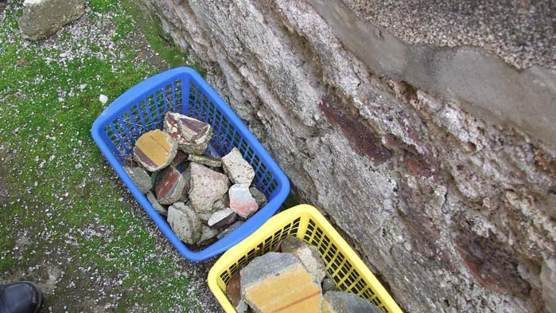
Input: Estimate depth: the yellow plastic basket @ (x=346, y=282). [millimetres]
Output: Approx. 1165 millimetres.
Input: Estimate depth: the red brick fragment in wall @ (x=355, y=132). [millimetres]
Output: Approx. 1005 millimetres.
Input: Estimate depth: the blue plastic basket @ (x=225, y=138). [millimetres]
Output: Approx. 1282 millimetres.
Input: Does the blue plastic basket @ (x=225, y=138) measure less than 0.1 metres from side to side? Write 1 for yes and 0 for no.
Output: 0
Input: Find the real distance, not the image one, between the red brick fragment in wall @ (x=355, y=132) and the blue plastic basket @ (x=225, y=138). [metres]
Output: Approx. 0.352 metres.
